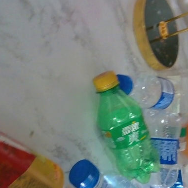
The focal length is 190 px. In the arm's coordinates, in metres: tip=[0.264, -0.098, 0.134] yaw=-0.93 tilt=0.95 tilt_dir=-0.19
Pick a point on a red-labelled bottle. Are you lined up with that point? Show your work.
Red-labelled bottle: at (9, 182)
Going straight down, the gripper lands at: (25, 155)
Error right in the image ≈ -0.015 m
Error up in the image ≈ -0.016 m
Image right, in the arm's axes = (cos(yaw), sin(yaw)) = (cos(-0.93), sin(-0.93)) = (0.598, -0.802)
Image up, in the arm's axes = (-sin(yaw), cos(yaw)) = (0.802, 0.598)
Move = error right × image right + error up × image up = -0.015 × (0.598, -0.802) + (-0.016) × (0.802, 0.598) = (-0.022, 0.002) m
Goal = tip + move = (0.264, -0.098) + (-0.022, 0.002) = (0.242, -0.096) m
Distance to move = √((-0.022)² + 0.002²) = 0.022 m
Lined up (within 0.02 m)? 0.022 ≥ 0.02, so no
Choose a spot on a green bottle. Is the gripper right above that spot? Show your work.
Green bottle: at (126, 133)
Going straight down, the gripper lands at: (25, 155)
Error right in the image ≈ 0.131 m
Error up in the image ≈ 0.013 m
Image right, in the arm's axes = (cos(yaw), sin(yaw)) = (cos(-0.93), sin(-0.93)) = (0.598, -0.802)
Image up, in the arm's axes = (-sin(yaw), cos(yaw)) = (0.802, 0.598)
Move = error right × image right + error up × image up = 0.131 × (0.598, -0.802) + 0.013 × (0.802, 0.598) = (0.089, -0.097) m
Goal = tip + move = (0.264, -0.098) + (0.089, -0.097) = (0.353, -0.195) m
Distance to move = √(0.089² + (-0.097)²) = 0.132 m
Lined up (within 0.02 m)? 0.132 ≥ 0.02, so no
